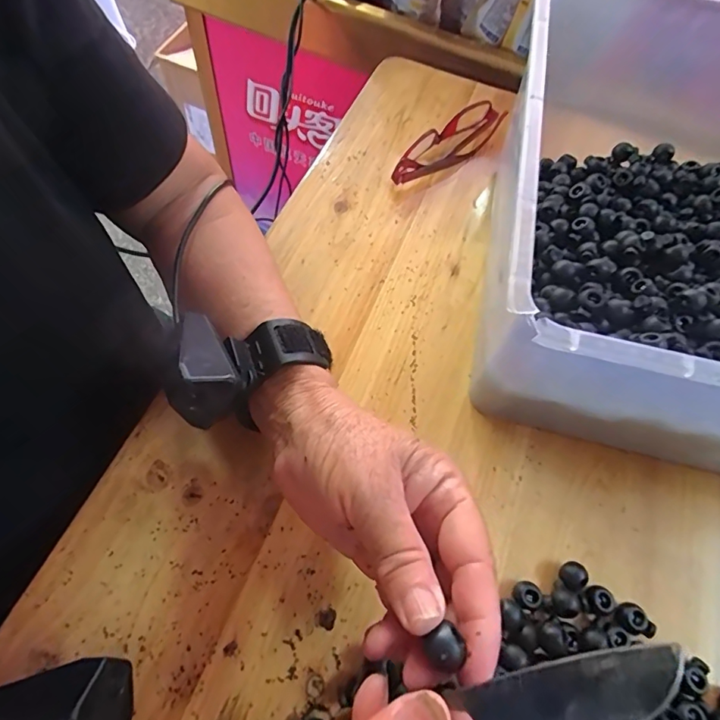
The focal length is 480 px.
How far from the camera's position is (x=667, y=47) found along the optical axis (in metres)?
0.359

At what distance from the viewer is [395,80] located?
474 millimetres

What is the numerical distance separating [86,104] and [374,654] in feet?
0.950

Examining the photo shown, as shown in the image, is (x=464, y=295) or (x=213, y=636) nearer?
(x=213, y=636)

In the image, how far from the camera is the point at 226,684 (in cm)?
25.1

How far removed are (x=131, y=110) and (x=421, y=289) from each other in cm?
22.6

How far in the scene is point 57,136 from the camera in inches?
8.95

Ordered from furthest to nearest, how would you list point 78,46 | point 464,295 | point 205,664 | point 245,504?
point 464,295 > point 245,504 > point 205,664 > point 78,46

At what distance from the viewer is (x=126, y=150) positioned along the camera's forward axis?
26.7cm

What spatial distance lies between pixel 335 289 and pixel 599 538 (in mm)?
242

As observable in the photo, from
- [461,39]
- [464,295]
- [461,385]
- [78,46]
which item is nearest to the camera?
[78,46]

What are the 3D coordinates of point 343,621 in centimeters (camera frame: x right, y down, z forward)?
(-0.9, 14.5, 26.8)

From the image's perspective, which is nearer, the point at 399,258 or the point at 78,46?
the point at 78,46

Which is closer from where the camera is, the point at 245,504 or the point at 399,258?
the point at 245,504

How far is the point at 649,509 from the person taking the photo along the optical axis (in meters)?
0.315

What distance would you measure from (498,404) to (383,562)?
152 millimetres

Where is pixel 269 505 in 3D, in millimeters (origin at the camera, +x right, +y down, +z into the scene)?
(-56, 89, 291)

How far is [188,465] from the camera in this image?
0.296m

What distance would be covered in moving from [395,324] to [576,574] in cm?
19.3

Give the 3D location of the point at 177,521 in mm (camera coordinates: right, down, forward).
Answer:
(-109, 96, 282)

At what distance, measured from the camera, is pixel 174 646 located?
25.5cm

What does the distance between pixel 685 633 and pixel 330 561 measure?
0.673 feet

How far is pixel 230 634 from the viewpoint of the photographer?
26.0 cm
